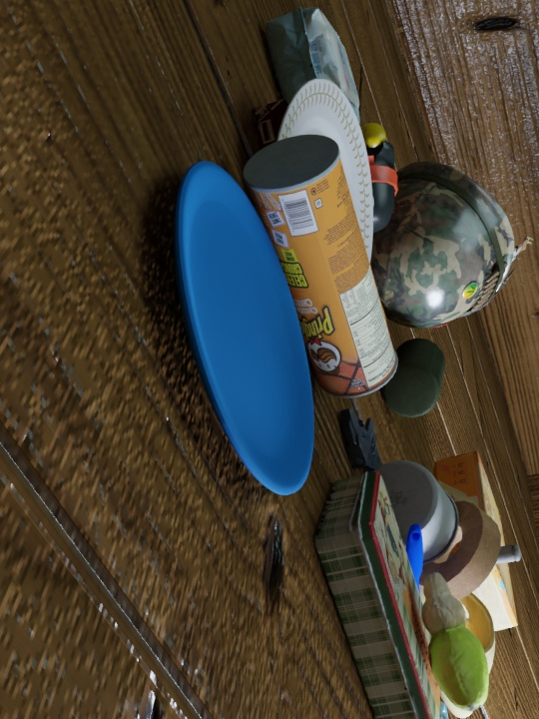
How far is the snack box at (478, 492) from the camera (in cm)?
123.9
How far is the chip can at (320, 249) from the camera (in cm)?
75.0
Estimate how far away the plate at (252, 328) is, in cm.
61.0
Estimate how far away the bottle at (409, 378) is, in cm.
119.1
